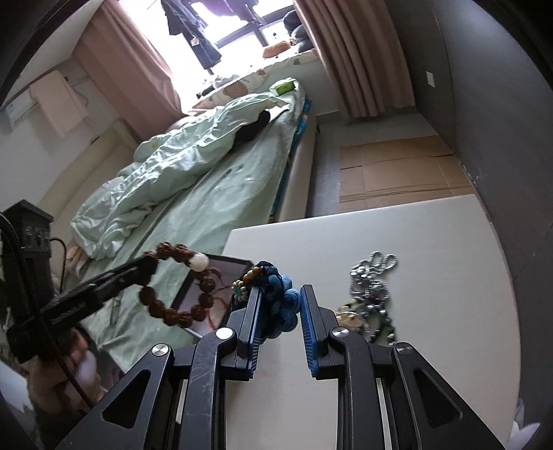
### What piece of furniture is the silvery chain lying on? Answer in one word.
Table

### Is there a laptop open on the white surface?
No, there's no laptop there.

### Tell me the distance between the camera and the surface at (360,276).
I'd say 236 mm.

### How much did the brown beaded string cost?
Can't tell from the photo.

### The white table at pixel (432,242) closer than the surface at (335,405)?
no

